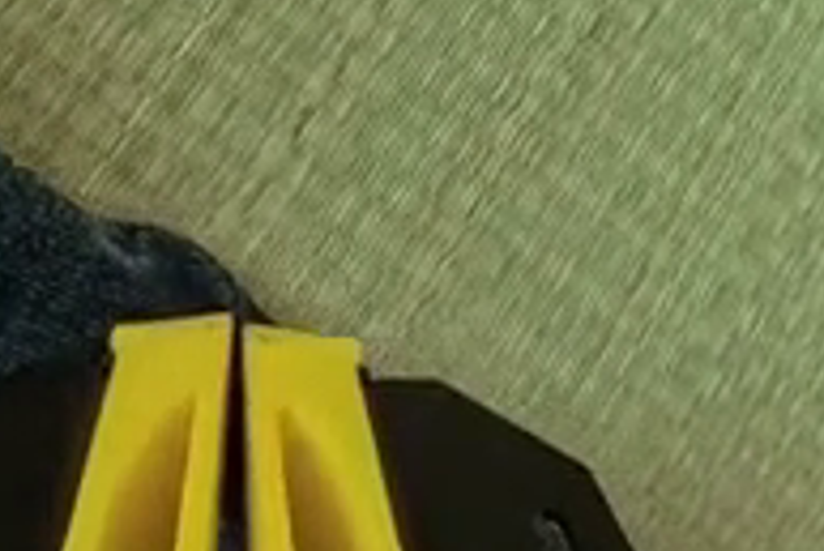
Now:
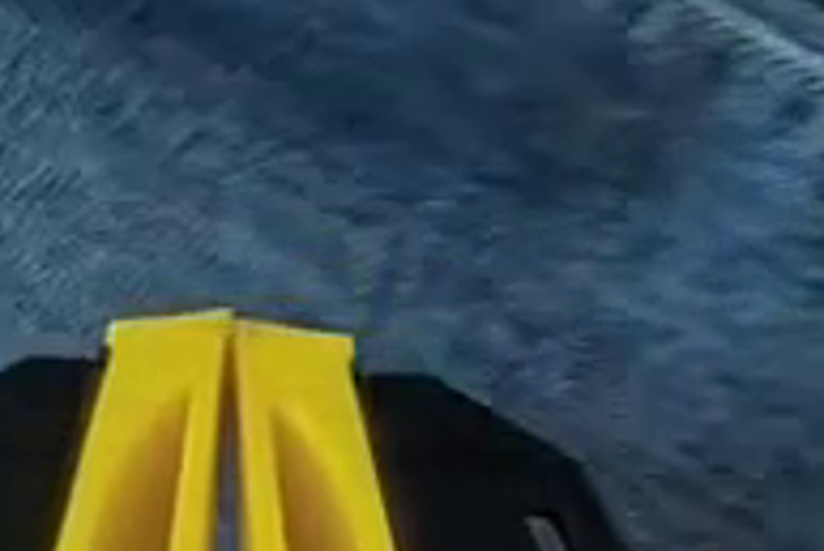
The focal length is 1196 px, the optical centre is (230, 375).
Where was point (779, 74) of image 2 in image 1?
out of view
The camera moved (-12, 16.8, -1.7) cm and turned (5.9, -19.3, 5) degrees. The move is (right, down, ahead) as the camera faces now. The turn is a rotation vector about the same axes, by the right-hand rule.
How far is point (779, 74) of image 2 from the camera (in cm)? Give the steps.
Match in image 1: out of view, so can't triangulate
Estimated depth ≈ 20.6 cm
